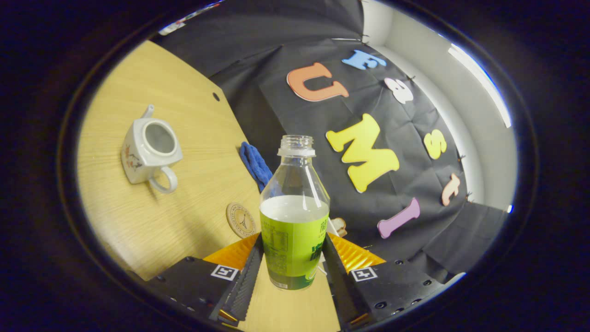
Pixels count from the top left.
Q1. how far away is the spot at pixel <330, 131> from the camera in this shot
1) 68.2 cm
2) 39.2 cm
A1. 1

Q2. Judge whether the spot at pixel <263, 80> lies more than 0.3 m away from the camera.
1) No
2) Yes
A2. 2

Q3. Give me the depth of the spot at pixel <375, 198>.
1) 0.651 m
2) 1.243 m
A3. 1

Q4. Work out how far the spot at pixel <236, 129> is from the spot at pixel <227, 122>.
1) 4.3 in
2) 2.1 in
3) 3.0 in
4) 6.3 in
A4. 3

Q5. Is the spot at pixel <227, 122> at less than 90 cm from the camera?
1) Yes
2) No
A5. 1

